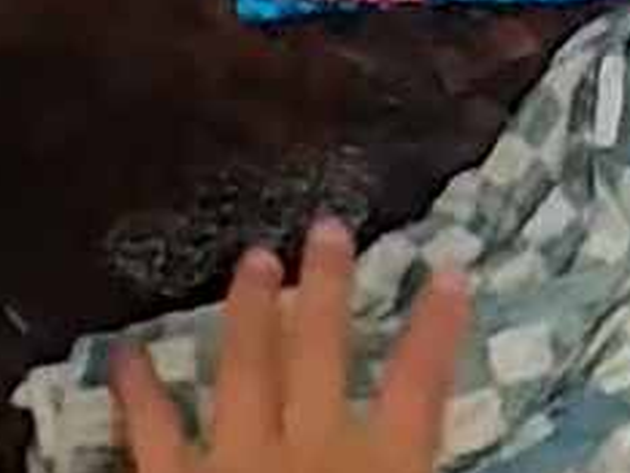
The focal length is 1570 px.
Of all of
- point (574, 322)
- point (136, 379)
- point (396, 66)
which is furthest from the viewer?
point (396, 66)

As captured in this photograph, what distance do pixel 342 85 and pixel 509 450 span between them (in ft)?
0.499

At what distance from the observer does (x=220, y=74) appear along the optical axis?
23.29 inches

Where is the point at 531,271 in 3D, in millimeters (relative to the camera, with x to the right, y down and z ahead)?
(75, 12, 539)

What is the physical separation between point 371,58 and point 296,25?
0.032 metres

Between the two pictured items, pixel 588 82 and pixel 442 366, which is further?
pixel 588 82

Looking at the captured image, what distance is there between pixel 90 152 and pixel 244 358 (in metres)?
0.169

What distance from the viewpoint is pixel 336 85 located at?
0.588 m

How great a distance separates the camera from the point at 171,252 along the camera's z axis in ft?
1.782

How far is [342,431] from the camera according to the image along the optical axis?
43.9 centimetres

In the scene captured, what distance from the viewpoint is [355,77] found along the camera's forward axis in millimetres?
588

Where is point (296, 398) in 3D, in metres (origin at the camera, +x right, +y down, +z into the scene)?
(-0.005, 0.046, 0.448)

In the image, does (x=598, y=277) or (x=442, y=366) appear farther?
(x=598, y=277)

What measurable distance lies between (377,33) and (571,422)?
16.6cm

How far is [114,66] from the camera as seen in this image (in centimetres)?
61.5

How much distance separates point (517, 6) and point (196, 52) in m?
0.124

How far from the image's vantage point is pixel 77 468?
507 millimetres

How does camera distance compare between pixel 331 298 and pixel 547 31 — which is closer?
pixel 331 298

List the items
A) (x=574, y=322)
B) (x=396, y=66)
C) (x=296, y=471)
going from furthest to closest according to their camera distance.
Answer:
(x=396, y=66), (x=574, y=322), (x=296, y=471)

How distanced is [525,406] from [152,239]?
0.458 feet

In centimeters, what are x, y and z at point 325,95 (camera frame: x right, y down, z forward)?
(0.4, -5.3, 58.8)

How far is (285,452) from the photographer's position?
0.435 m

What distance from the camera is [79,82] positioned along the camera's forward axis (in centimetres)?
61.5
